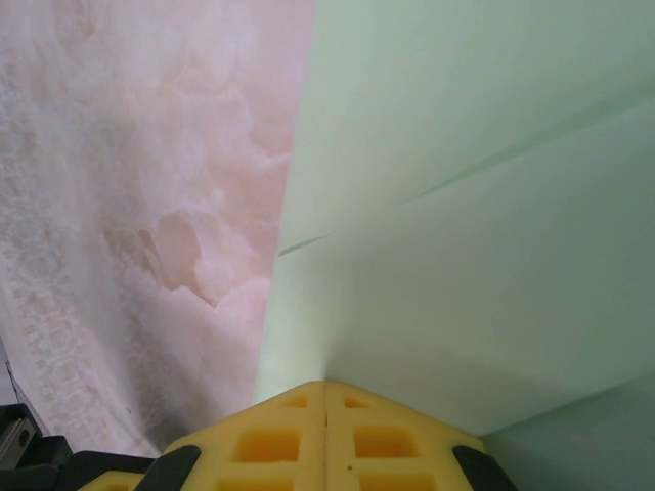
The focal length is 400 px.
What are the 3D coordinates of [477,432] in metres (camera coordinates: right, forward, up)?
(0.026, 0.070, -0.032)

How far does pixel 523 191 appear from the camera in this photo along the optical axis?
0.182 feet

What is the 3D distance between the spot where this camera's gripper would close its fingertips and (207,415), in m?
0.071

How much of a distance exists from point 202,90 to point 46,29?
104 millimetres

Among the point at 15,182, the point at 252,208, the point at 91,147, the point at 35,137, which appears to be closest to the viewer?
the point at 252,208

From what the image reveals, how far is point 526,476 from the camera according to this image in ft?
0.215

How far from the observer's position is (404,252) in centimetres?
7.1

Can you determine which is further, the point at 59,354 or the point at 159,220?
the point at 59,354

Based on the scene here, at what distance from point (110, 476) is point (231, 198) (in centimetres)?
10.8

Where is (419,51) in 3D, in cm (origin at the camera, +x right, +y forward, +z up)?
(1.4, 6.0, 3.0)

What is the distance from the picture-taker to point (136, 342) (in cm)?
17.2

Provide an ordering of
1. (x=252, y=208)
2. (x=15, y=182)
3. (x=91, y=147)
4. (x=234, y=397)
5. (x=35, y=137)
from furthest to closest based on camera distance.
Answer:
1. (x=15, y=182)
2. (x=35, y=137)
3. (x=91, y=147)
4. (x=234, y=397)
5. (x=252, y=208)

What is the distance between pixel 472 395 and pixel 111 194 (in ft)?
0.465

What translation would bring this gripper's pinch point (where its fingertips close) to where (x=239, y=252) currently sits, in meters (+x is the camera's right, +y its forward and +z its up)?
(-0.023, 0.010, 0.035)

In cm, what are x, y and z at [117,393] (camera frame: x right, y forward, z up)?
(-11.3, 21.3, -7.7)

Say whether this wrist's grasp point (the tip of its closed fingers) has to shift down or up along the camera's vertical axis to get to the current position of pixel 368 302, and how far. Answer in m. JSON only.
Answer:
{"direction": "up", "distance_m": 0.025}

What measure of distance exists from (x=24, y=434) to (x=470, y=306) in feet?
0.566

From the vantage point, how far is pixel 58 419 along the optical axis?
0.365 meters

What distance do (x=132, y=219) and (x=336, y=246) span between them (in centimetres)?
9.5

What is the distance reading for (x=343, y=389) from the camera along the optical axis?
0.085 metres

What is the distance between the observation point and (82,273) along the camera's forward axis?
20.0cm

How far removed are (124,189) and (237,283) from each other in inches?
2.58

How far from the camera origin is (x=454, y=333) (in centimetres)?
6.8

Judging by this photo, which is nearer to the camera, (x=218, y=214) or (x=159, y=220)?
(x=218, y=214)

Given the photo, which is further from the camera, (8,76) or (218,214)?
(8,76)

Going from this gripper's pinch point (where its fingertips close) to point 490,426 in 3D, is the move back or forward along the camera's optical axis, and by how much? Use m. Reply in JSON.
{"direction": "back", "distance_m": 0.025}

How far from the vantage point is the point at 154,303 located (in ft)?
0.489
